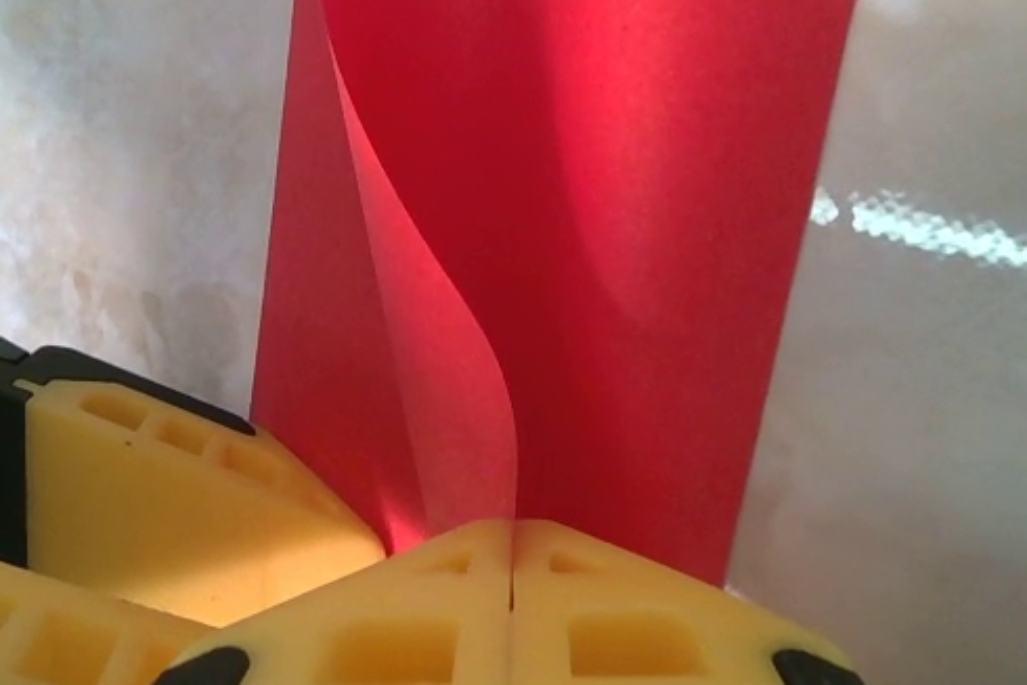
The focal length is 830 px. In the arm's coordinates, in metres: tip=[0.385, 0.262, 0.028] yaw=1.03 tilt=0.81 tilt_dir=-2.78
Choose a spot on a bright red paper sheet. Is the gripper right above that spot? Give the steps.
Bright red paper sheet: at (550, 147)
Spot straight below the gripper: (590, 527)
Error right in the picture ≈ -0.005 m
Error up in the picture ≈ 0.049 m
Picture right, in the arm's axes = (cos(yaw), sin(yaw)) = (cos(1.03), sin(1.03)) = (0.515, 0.857)
Picture up, in the arm's axes = (-sin(yaw), cos(yaw)) = (-0.857, 0.515)
Move = error right × picture right + error up × picture up = -0.005 × (0.515, 0.857) + 0.049 × (-0.857, 0.515) = (-0.045, 0.021) m
New position = tip + move = (0.385, 0.262) + (-0.045, 0.021) = (0.340, 0.283) m
Distance to move = √((-0.045)² + 0.021²) = 0.050 m
Lined up (within 0.02 m)? 0.050 ≥ 0.02, so no
